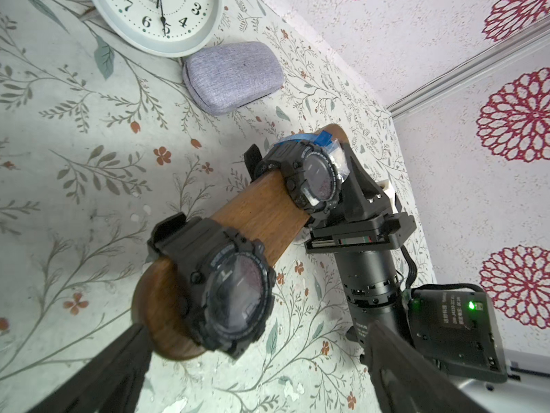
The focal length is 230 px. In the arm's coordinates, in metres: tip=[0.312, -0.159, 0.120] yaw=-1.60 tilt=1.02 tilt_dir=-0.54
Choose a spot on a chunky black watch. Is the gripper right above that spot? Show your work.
Chunky black watch: pixel (231, 286)
Spot straight below the gripper: (246, 332)
Offset right in the picture ~ -0.010 m
Offset up in the picture ~ 0.019 m
Picture right, in the arm's axes = (cos(yaw), sin(yaw)) = (cos(-1.60), sin(-1.60)) = (-0.029, -1.000)
Picture up, in the arm's axes = (-sin(yaw), cos(yaw)) = (1.000, -0.029)
Move = offset right * picture right + offset up * picture up = -0.010 * (-0.029, -1.000) + 0.019 * (1.000, -0.029) = (0.019, 0.009) m
New position = tip + move = (0.312, -0.159) + (0.019, 0.009) = (0.331, -0.150) m
Distance to move = sqrt(0.019**2 + 0.009**2) = 0.021 m
Lined up (within 0.02 m)? 0.021 >= 0.02, so no
